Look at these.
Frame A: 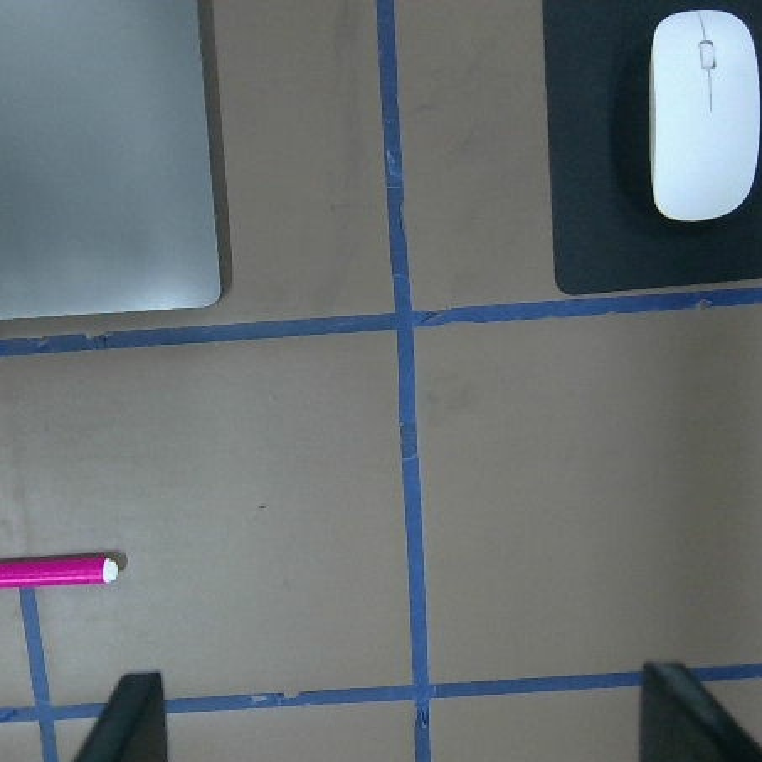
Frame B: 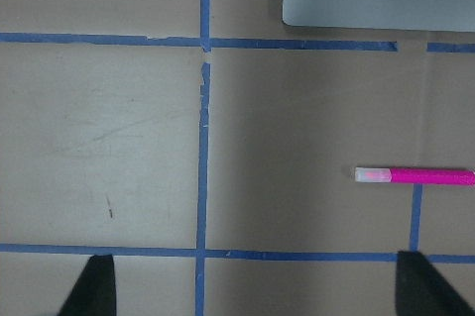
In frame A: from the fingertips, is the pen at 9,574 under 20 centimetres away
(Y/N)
N
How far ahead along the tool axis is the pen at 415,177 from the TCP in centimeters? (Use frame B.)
Approximately 33.9 centimetres
